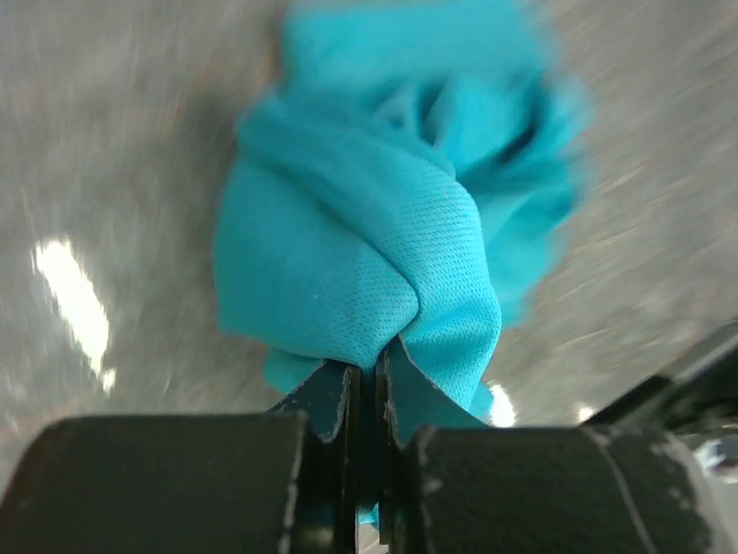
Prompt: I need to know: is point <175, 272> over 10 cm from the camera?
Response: Yes

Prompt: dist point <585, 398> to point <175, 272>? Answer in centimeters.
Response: 31.6 cm

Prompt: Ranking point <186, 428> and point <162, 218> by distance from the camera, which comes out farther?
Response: Point <162, 218>

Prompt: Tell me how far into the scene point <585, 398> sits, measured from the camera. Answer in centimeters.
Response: 35.9 cm

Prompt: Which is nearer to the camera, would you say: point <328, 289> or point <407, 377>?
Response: Point <407, 377>

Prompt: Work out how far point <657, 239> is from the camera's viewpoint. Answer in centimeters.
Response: 36.7 cm

